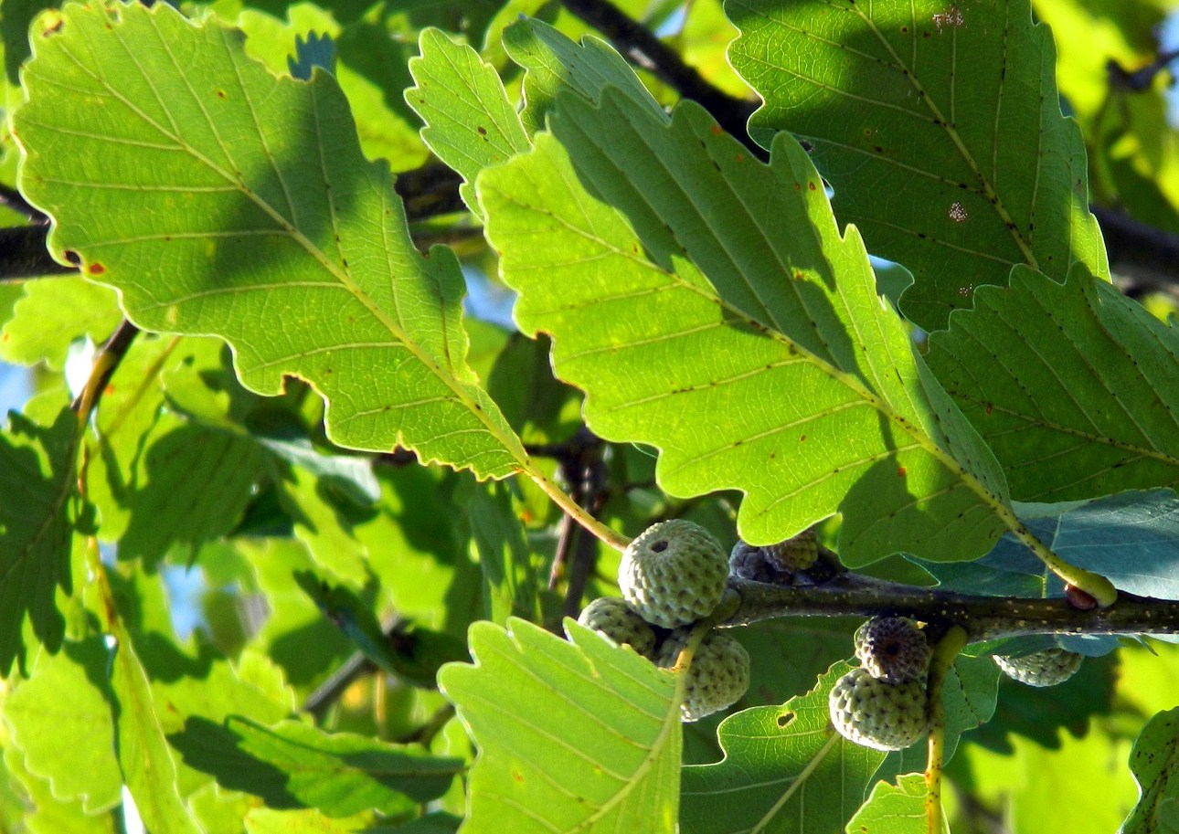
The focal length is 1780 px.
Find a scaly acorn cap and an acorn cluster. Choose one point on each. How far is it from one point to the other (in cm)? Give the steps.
Scaly acorn cap: pixel (674, 573), depth: about 30.1 cm
Acorn cluster: pixel (672, 609), depth: about 30.5 cm
Gap in the image plane: about 0.7 cm
Depth gap = 30.5 - 30.1 = 0.4 cm
Total distance = sqrt(gap in the image plane^2 + depth gap^2) = sqrt(0.7^2 + 0.4^2) = 0.8 cm
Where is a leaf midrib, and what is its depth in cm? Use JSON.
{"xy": [289, 225], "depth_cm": 31.8}
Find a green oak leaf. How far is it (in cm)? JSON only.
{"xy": [734, 329], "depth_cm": 29.1}
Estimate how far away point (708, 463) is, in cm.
29.8
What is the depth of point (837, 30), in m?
0.336
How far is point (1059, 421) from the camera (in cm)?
31.9
